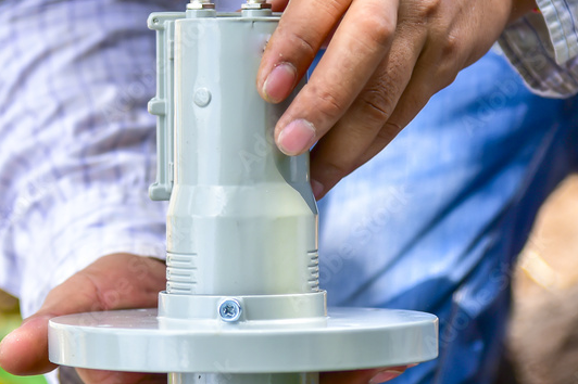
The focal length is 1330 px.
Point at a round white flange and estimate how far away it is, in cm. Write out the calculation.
Pixel: (244, 344)
Opposite edges: (52, 344), (437, 341)
Apparent span = √((437 - 52)² + (344 - 341)²) = 385 px
Real span ≈ 15.1 cm
Depth = focal length · real span / apparent span = 1330 · 15.1 / 385 = 52.2 cm
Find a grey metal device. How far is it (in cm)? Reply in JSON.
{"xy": [235, 244], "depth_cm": 55.3}
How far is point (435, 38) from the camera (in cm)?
56.9
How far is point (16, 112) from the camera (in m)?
0.77
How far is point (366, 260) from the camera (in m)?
0.77
